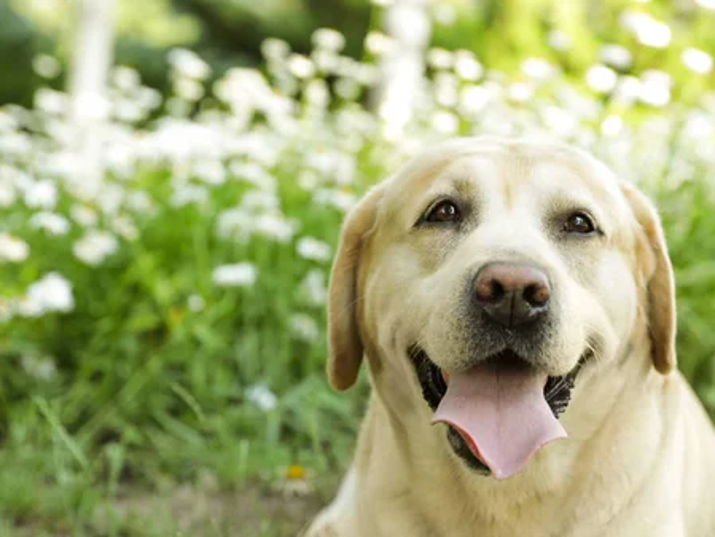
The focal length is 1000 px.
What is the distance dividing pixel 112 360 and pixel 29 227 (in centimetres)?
95

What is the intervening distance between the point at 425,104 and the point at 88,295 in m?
2.81

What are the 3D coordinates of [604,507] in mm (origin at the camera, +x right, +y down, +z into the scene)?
(618, 599, 2495)

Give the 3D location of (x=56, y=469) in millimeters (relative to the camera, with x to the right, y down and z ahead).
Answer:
(-1065, 711, 3608)

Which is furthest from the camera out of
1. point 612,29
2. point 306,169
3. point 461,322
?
point 612,29

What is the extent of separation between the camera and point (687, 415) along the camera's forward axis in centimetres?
296

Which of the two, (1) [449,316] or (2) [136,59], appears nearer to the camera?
(1) [449,316]

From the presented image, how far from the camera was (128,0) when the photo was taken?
16.3 metres

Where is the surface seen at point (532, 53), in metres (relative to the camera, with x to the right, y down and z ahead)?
(2.46, -3.03, 14.05)

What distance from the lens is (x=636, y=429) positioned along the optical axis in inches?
101

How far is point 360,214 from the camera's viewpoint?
2834 mm

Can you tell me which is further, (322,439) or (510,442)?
(322,439)

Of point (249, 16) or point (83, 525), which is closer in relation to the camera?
point (83, 525)

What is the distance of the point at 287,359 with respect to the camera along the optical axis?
4463 millimetres

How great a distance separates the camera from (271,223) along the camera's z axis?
4.59 meters

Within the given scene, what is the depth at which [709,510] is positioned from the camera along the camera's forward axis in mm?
2994

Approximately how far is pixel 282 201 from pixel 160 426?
65.9 inches

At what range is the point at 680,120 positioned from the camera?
197 inches

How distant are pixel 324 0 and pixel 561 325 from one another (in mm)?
15504

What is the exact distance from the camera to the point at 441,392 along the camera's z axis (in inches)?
97.5

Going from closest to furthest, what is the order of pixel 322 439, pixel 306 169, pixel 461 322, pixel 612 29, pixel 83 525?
pixel 461 322 → pixel 83 525 → pixel 322 439 → pixel 306 169 → pixel 612 29

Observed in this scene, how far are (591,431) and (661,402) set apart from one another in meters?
0.28

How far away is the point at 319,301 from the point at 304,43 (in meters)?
13.0
